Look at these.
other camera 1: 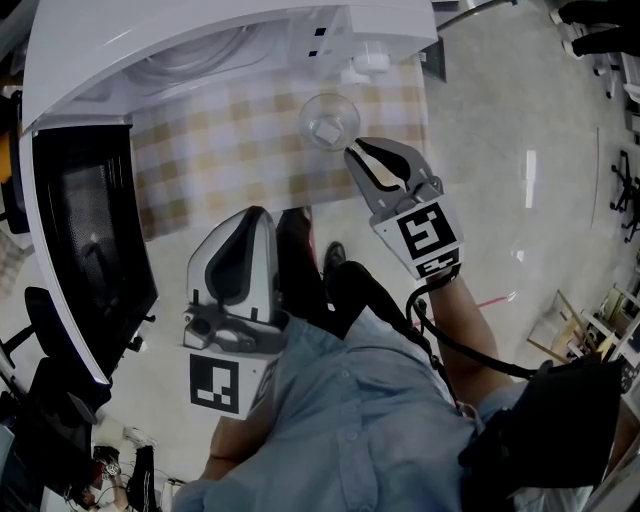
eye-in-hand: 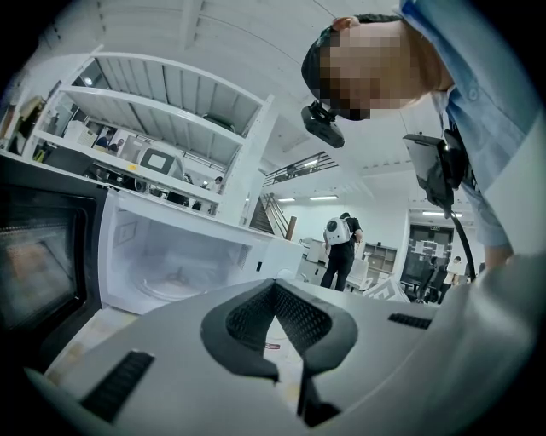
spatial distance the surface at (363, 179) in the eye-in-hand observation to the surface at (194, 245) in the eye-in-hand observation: 3.50 metres.
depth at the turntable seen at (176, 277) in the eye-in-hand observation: 0.31 metres.
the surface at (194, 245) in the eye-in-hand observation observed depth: 0.43 metres.
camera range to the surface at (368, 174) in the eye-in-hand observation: 2.43 metres.
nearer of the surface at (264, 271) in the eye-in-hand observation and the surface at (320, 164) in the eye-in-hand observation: The surface at (264, 271) in the eye-in-hand observation.
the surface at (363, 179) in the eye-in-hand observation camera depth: 2.68 metres.
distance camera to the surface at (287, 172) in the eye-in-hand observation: 5.44 metres.
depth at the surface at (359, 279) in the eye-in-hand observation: 2.06 metres.
